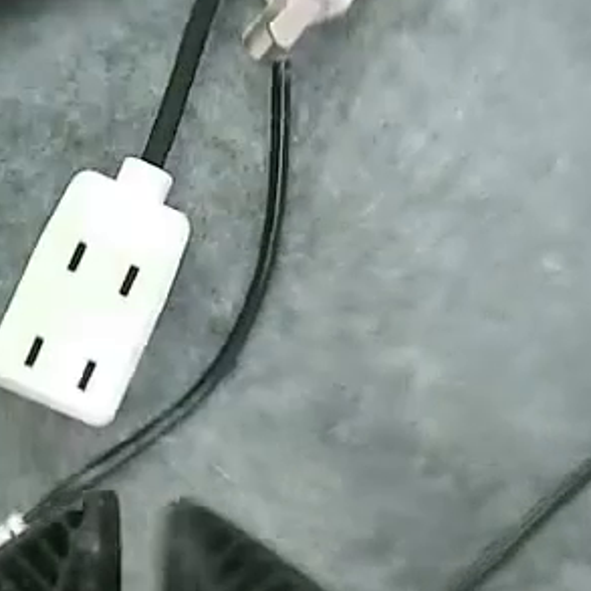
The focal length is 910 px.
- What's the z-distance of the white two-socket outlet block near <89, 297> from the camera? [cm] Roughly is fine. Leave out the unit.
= 19
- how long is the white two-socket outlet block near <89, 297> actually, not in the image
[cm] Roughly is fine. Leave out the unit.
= 6
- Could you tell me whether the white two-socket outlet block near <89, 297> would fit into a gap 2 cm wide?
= No.
